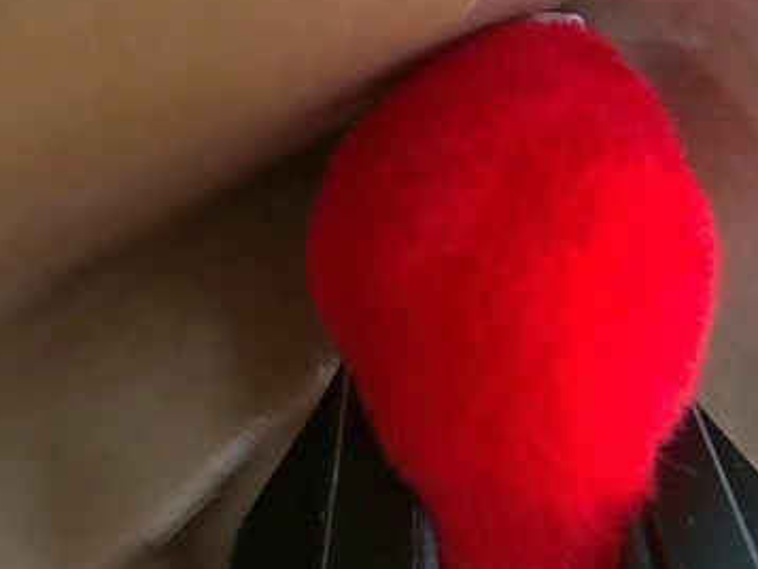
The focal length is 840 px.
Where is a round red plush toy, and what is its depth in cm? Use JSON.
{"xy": [510, 260], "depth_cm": 6.2}
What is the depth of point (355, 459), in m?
0.065
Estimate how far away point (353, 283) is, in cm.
6.8
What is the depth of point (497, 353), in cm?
6.2
